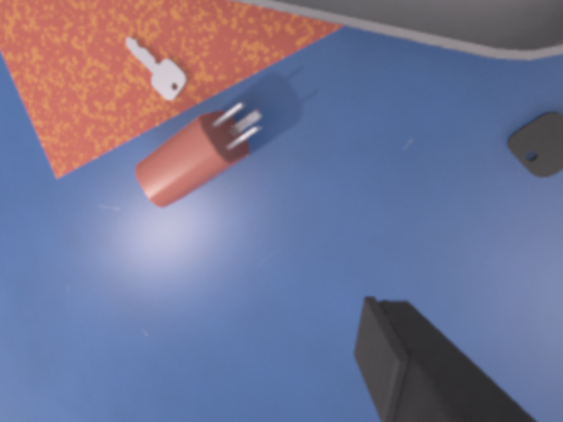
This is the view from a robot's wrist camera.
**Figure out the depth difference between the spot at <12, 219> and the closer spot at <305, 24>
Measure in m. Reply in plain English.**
Roughly 0.099 m.

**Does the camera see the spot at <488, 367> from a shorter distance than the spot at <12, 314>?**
Yes

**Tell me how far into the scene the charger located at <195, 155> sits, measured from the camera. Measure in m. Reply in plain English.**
Looks like 0.207 m.

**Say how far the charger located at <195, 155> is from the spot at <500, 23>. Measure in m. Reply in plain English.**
~0.131 m

